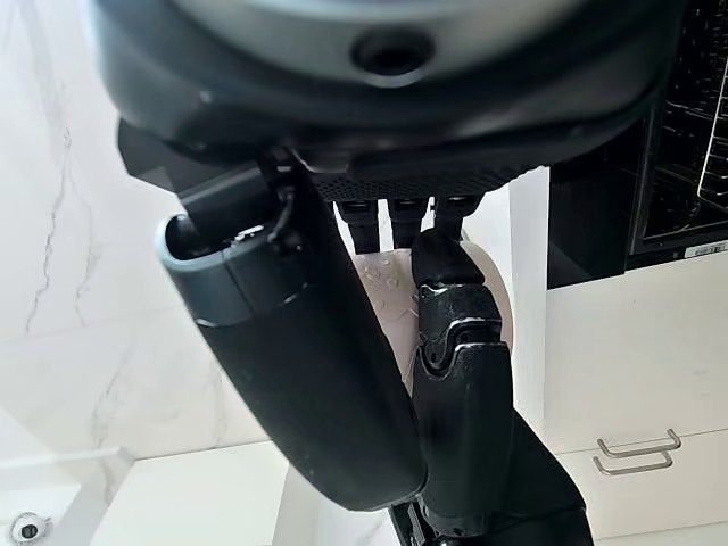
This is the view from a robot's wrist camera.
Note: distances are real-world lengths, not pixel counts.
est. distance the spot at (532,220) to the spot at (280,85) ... 0.39 meters.
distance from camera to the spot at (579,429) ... 0.61 meters.
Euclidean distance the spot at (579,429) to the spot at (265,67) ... 0.74 meters.
